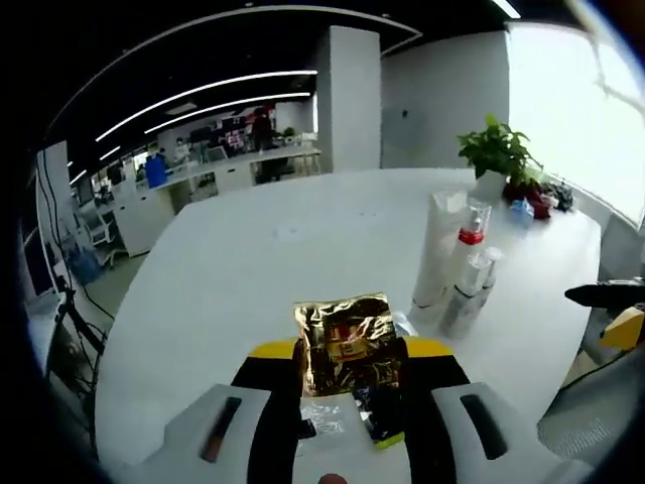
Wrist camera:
Q: In the actual world, the spot at (162,221) is how far from the spot at (263,189)?
A: 194 centimeters
Q: Is it the spot at (162,221) or the spot at (263,189) that's farther from the camera?
A: the spot at (162,221)
Q: For this image, determine the depth of the spot at (173,333).
A: 25 centimeters
Q: How far does the camera sit from the spot at (394,71)?
A: 250 centimeters
